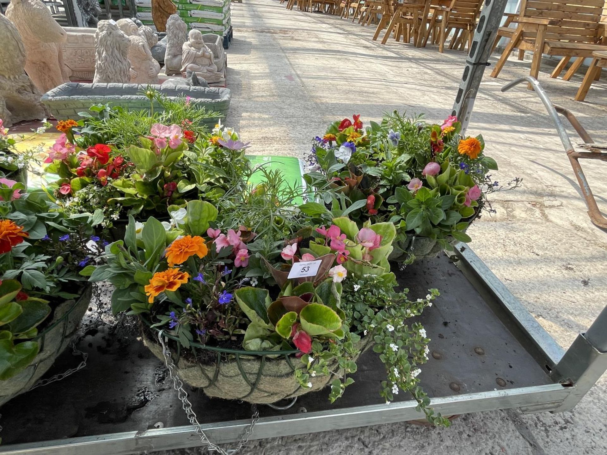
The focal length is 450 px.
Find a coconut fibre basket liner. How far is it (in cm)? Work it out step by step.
Pixel: (242, 370)
Edge pixels: (144, 342), (333, 379)
Span in pixels = sqrt((333 - 144)^2 + (379 - 342)^2) = 193 px
Physical span: about 28.3 cm
Distance = focal length * physical span / span in pixels = 450 * 28.3 / 193 = 66.0 cm
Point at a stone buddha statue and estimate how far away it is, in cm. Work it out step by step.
Pixel: (199, 58)
Edge pixels: (187, 34), (211, 82)
Span in pixels = sqrt((211 - 187)^2 + (82 - 34)^2) = 54 px
Physical span: about 33.1 cm
Distance = focal length * physical span / span in pixels = 450 * 33.1 / 54 = 275.8 cm
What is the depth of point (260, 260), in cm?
70.8
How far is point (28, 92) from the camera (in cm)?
201.8
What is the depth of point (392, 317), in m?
0.70
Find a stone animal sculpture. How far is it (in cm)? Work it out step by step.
Pixel: (111, 54)
Edge pixels: (108, 21), (113, 82)
Span in pixels = sqrt((113 - 108)^2 + (82 - 21)^2) = 61 px
Physical span: about 28.5 cm
Distance = focal length * physical span / span in pixels = 450 * 28.5 / 61 = 210.2 cm
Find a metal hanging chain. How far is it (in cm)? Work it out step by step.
Pixel: (69, 371)
Edge pixels: (30, 389), (87, 352)
Span in pixels = sqrt((87 - 30)^2 + (389 - 352)^2) = 68 px
Physical span: about 11.6 cm
Distance = focal length * physical span / span in pixels = 450 * 11.6 / 68 = 76.8 cm
